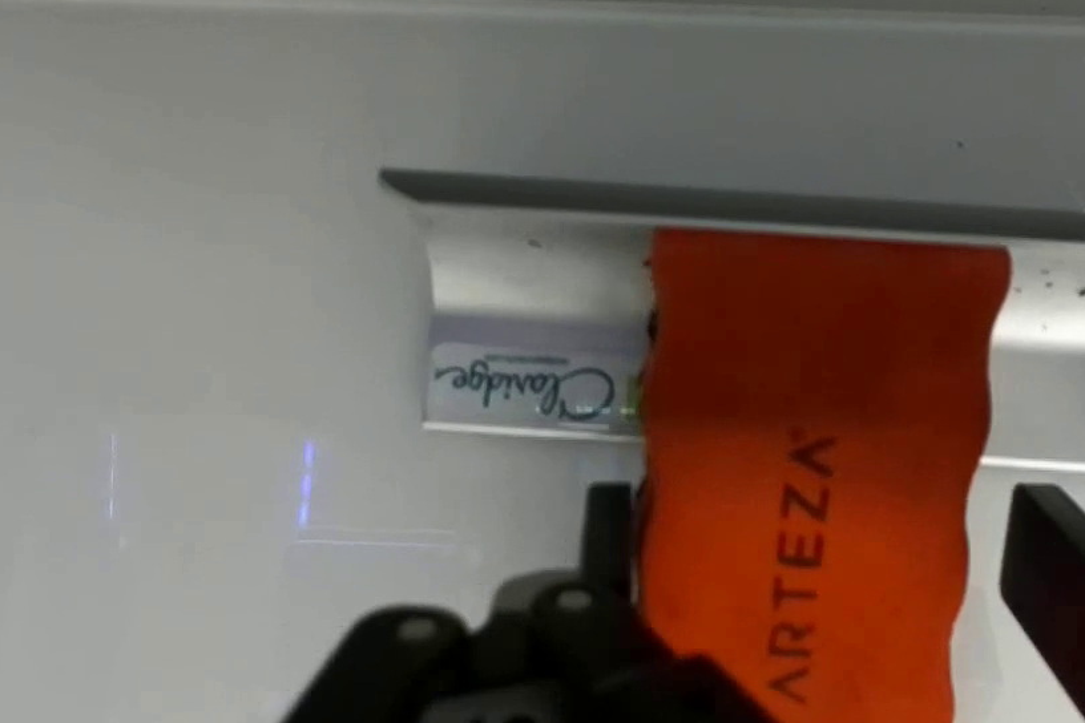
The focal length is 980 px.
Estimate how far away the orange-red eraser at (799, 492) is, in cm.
15.4
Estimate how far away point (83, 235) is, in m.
0.21
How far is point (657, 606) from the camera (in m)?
0.15
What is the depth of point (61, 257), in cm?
21.5
